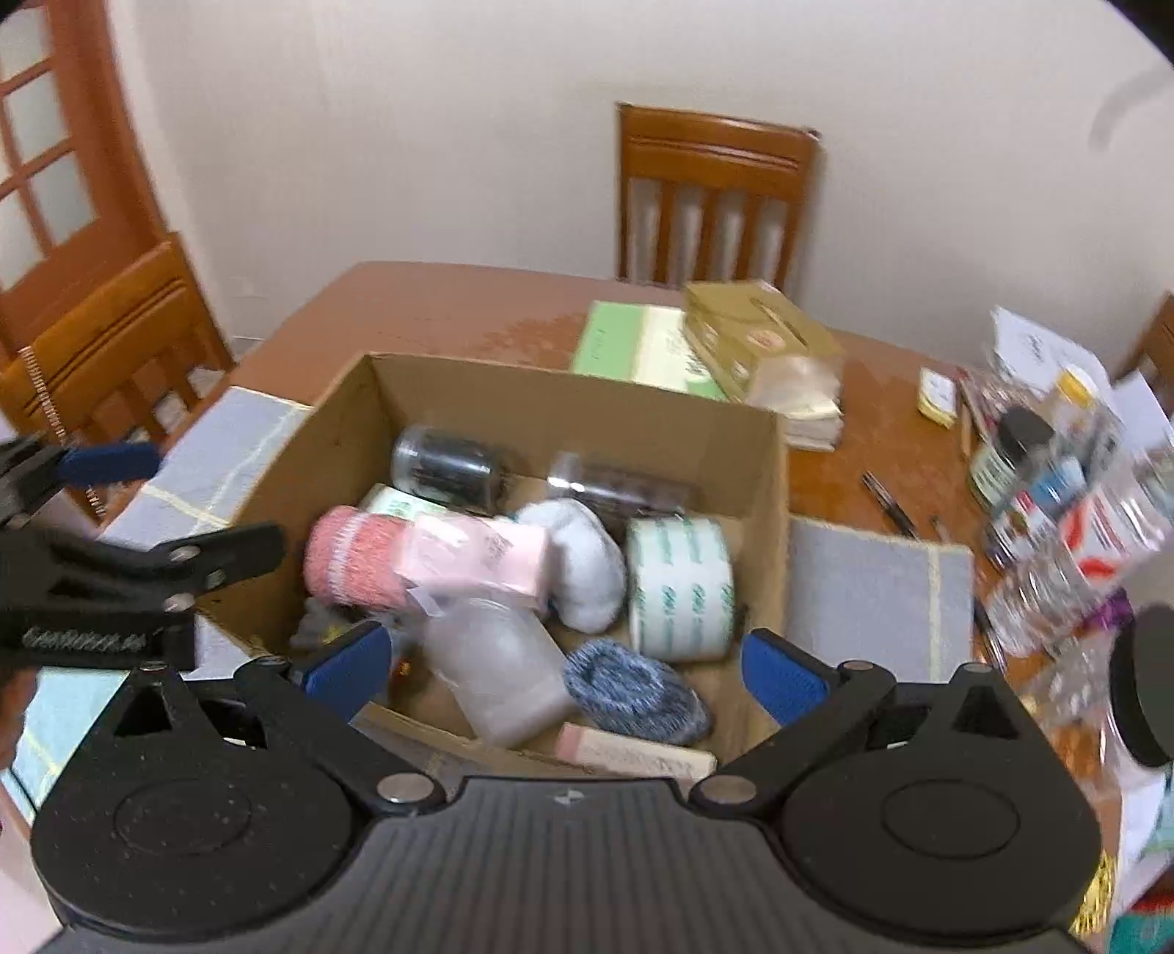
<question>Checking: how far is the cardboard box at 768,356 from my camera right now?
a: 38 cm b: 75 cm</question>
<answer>a</answer>
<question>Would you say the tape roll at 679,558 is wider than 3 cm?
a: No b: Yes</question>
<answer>b</answer>
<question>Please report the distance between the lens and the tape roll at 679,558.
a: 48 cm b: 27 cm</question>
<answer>b</answer>
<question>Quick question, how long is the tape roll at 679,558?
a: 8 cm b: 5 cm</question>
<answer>a</answer>
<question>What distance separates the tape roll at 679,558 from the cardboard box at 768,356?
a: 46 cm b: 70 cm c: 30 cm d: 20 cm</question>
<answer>d</answer>
